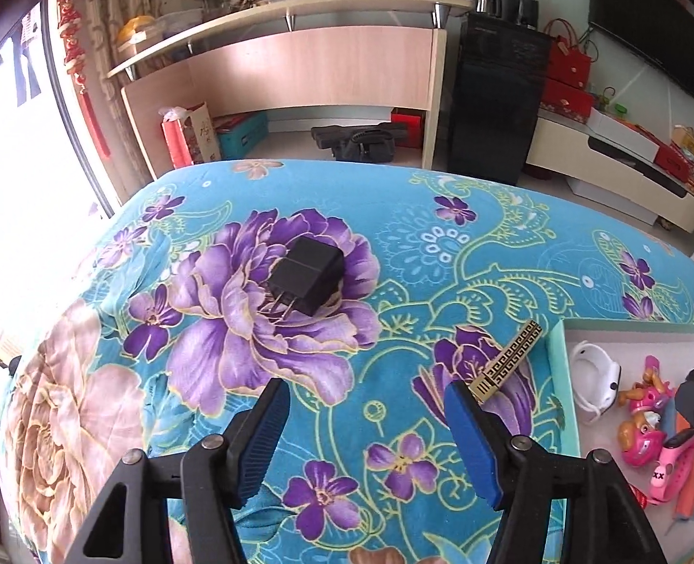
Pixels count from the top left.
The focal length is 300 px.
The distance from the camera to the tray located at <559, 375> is 15.8 centimetres.
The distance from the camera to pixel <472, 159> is 107.1 centimetres.
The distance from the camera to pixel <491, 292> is 22.2 centimetres.
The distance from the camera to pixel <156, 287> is 24.0 centimetres.
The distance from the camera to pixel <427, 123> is 81.6 centimetres.
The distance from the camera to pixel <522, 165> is 101.6 centimetres.
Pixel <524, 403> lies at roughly 16.5 centimetres from the camera.
